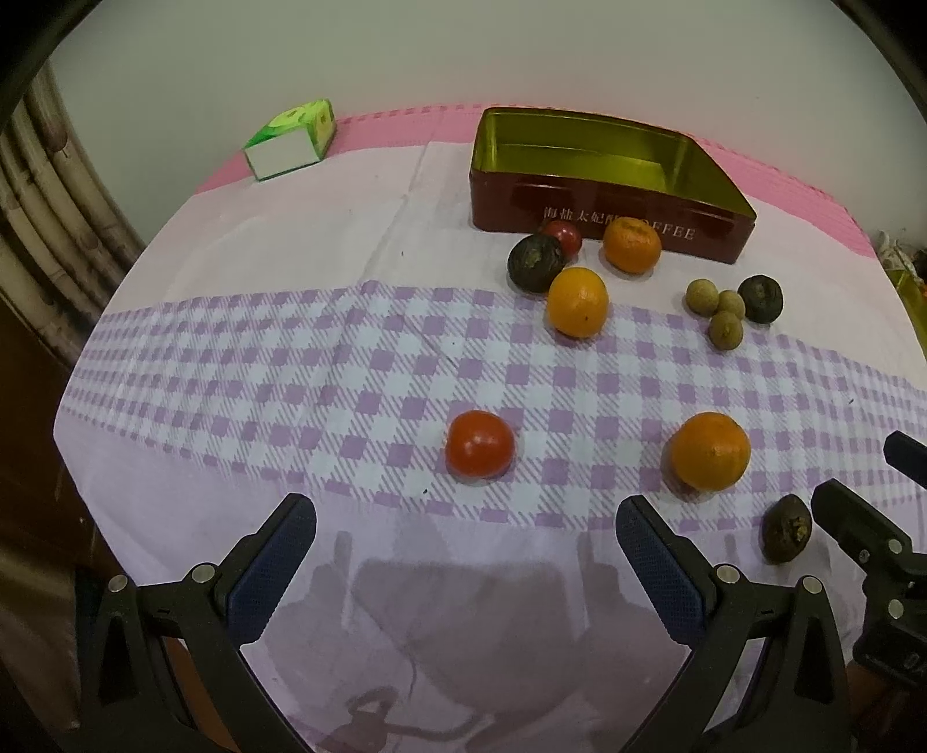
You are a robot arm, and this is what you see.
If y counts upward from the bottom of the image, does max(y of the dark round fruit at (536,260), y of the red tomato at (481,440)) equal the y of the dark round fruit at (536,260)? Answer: Yes
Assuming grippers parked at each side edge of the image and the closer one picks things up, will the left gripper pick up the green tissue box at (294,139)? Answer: Yes
